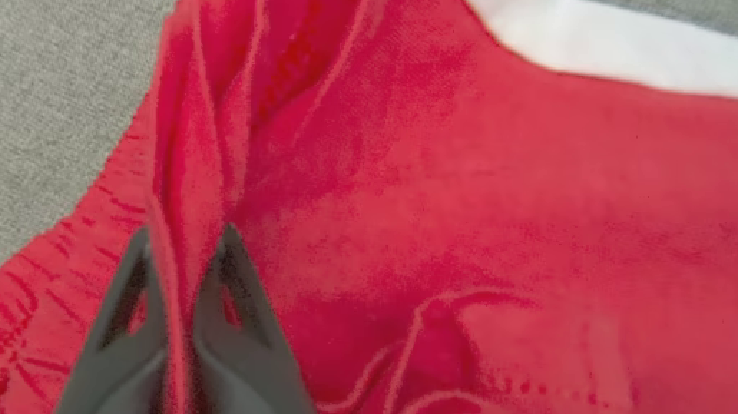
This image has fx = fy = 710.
Operator: Any idea how far the point at x=43, y=100 is from the point at x=50, y=138, in m? Number only.
Robot: 0.011
Operator: What depth would a depth sensor at the camera report for the point at x=37, y=23, in m? Number only.
Robot: 0.175
Operator: What's the range from the camera to the point at x=105, y=90, in m? Number only.
Robot: 0.170
